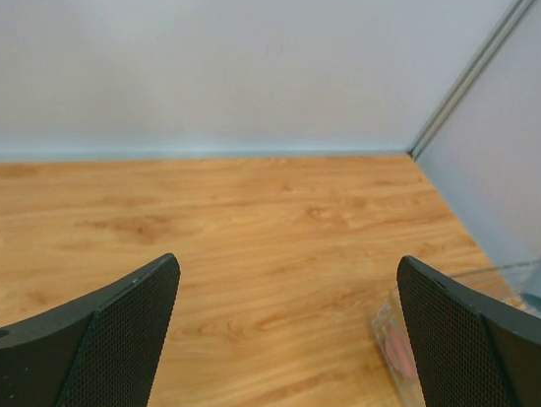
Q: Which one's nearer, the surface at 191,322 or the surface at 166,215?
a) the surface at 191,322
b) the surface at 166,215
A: a)
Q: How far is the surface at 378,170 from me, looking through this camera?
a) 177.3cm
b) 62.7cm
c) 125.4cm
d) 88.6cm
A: d)
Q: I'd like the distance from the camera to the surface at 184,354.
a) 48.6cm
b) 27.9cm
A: a)
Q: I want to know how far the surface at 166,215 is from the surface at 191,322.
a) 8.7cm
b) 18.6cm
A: b)
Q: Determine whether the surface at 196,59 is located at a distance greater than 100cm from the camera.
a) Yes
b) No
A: b)
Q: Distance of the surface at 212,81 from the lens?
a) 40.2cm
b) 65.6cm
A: b)
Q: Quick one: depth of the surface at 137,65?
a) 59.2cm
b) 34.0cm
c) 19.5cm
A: a)
